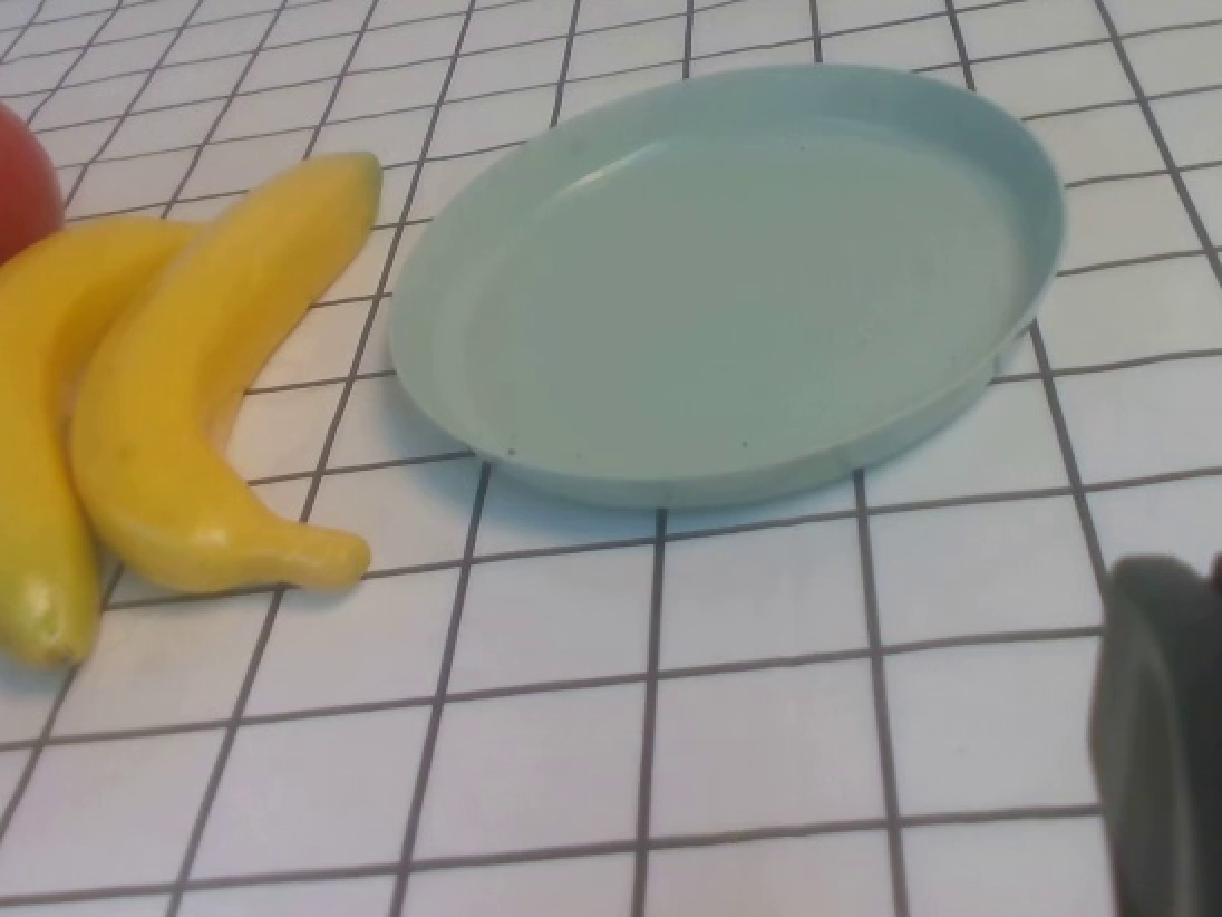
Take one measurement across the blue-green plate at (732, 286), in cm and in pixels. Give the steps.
Physical size ~ 19.4 cm
Edges: (398, 372), (1064, 205)
Apparent size = sqrt((1064 - 398)**2 + (372 - 205)**2) = 687 px
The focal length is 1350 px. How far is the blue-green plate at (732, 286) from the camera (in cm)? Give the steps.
Depth = focal length * physical size / apparent size = 1350 * 19.4 / 687 = 38.1 cm
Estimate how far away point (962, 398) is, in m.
0.340
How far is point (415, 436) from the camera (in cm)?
39.0
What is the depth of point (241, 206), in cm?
44.5
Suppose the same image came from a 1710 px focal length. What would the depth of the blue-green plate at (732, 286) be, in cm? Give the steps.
Depth = focal length * physical size / apparent size = 1710 * 19.4 / 687 = 48.3 cm
